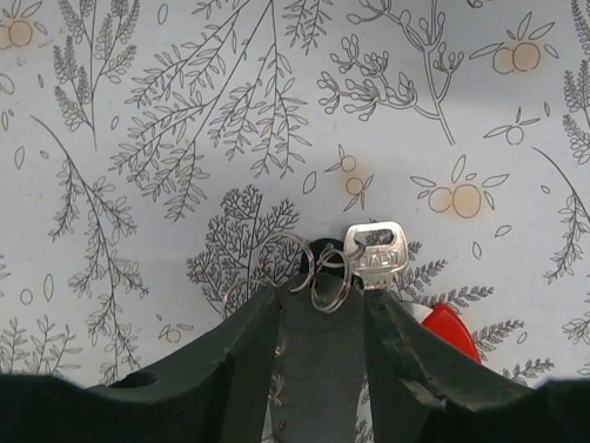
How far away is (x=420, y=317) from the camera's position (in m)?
0.17

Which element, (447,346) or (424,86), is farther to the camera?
(424,86)

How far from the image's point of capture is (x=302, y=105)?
0.18m

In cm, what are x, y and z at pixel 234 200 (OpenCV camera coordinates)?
(-2.4, -0.8, 18.7)

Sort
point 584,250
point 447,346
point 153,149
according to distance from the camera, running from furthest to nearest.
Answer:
point 153,149, point 584,250, point 447,346

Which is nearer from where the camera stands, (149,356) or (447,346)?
(447,346)

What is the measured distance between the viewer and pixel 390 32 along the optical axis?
17.5 centimetres

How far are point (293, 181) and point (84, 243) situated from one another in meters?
0.09

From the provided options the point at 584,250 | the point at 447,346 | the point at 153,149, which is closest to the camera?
the point at 447,346

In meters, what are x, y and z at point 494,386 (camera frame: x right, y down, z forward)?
(0.031, 0.026, 0.068)

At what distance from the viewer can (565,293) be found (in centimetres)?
16.7

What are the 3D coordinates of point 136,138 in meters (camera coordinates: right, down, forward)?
(-0.064, -0.034, 0.193)

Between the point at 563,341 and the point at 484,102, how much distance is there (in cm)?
9.7

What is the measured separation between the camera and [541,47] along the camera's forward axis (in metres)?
0.17

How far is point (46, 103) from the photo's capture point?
0.20m

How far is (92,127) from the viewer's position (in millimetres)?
196

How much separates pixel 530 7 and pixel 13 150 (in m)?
0.22

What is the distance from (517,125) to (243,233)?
11.4 centimetres

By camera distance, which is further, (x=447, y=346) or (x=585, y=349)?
(x=585, y=349)

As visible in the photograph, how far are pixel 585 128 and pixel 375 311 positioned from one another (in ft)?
0.38

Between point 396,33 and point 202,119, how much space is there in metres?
0.08

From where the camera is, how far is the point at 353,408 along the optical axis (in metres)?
0.18

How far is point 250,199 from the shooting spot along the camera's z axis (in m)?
0.19
